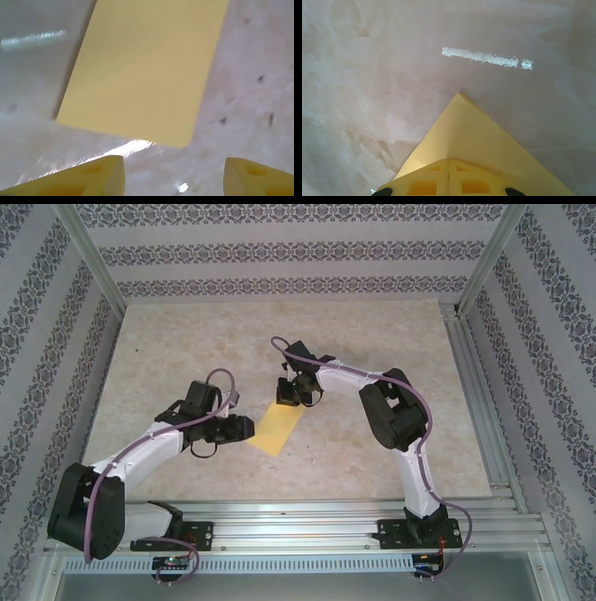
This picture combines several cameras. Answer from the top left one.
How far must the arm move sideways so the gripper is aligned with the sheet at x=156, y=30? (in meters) left 0.012
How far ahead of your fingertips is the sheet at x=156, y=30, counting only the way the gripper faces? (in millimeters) 102
